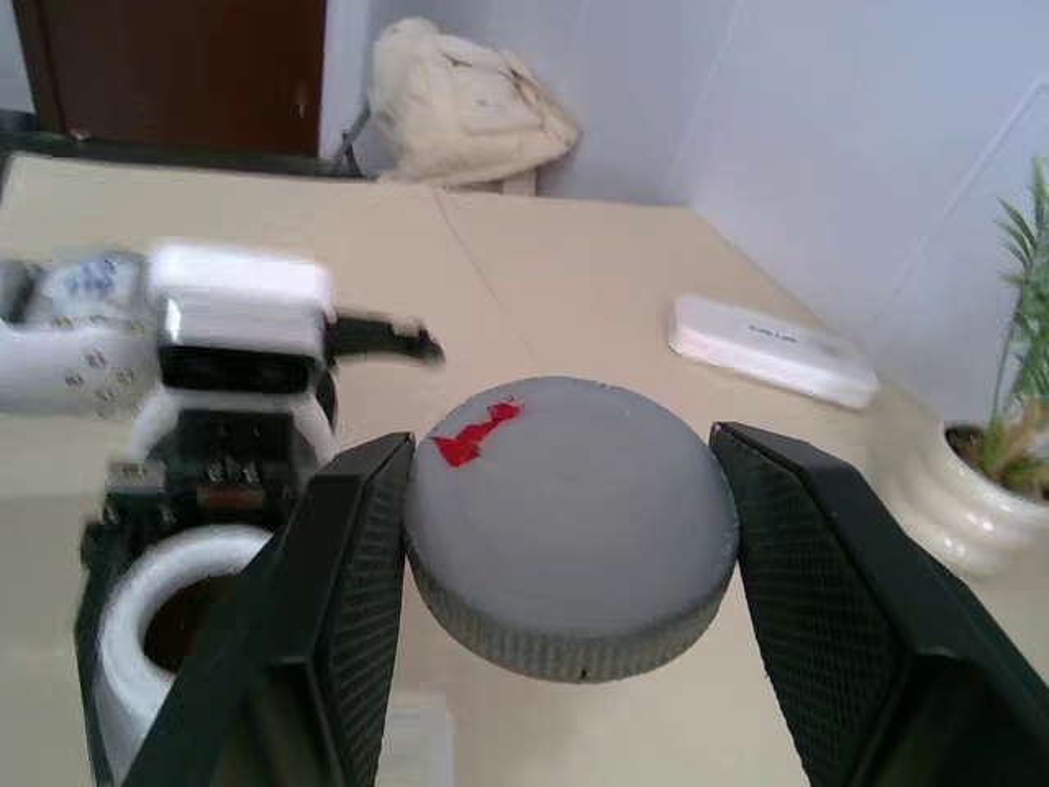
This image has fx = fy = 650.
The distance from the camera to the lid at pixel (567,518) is four inches.
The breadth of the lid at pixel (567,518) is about two inches.
